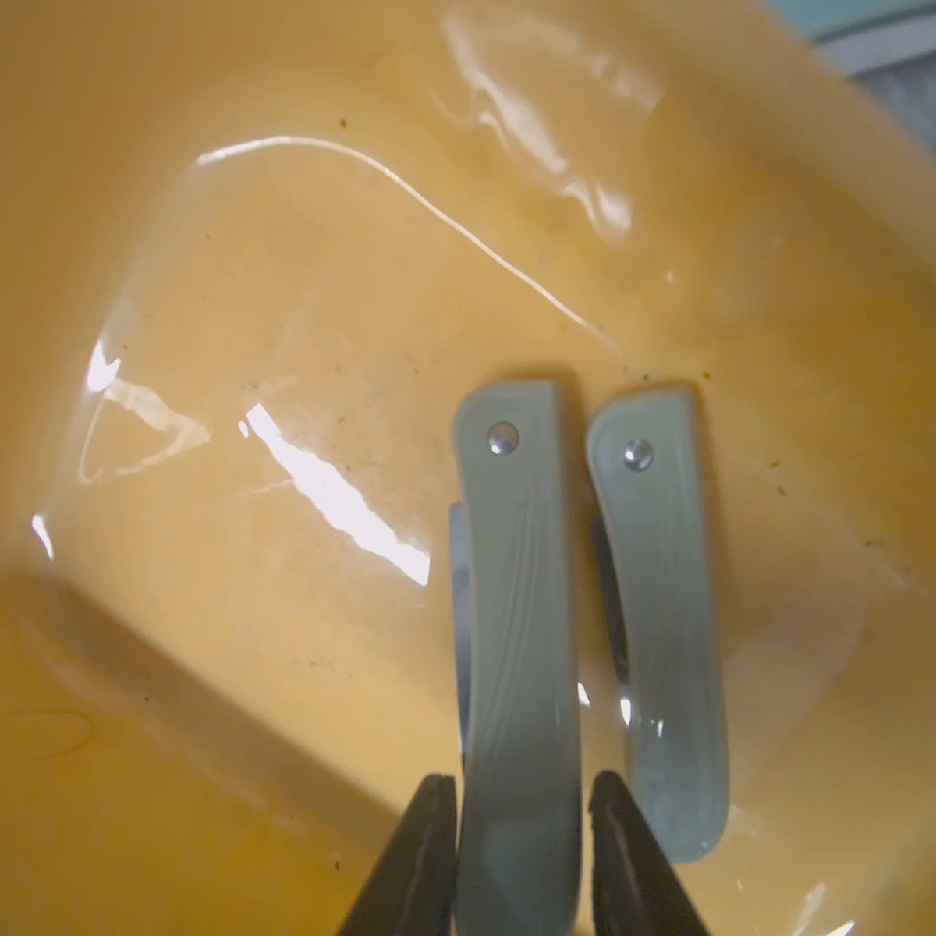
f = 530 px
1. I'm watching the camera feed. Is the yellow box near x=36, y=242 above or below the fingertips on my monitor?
above
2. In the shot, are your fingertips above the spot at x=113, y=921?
yes
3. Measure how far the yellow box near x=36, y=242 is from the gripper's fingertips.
12.6 cm
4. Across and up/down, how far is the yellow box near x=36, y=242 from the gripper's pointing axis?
8.6 cm to the left, 8.3 cm up
